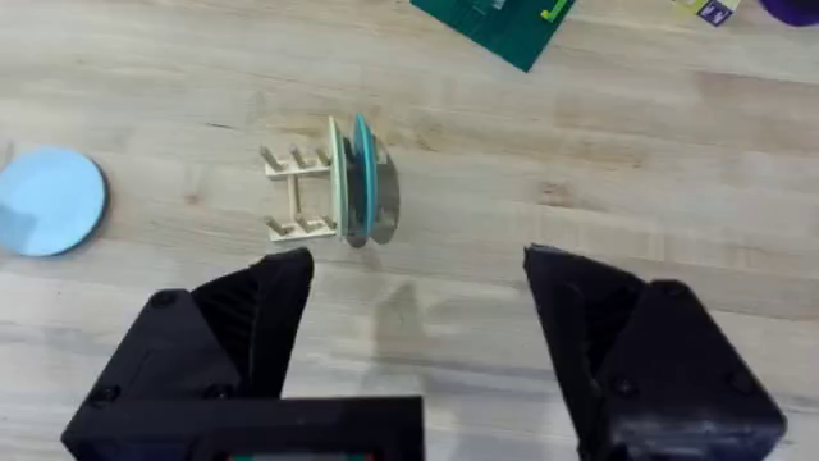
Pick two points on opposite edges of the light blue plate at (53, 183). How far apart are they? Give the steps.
True span ≈ 11.4 cm
Edge pixels: (53, 147), (53, 254)
Span in pixels = 254 - 147 = 107 px
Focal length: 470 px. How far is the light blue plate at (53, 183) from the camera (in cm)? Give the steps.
Depth = focal length * true span / span in pixels = 470 * 11.4 / 107 = 50.1 cm
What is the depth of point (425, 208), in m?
0.498
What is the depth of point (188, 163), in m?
0.500
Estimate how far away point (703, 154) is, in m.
0.520
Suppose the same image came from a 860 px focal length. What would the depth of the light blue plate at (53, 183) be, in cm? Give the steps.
Depth = focal length * true span / span in pixels = 860 * 11.4 / 107 = 91.6 cm
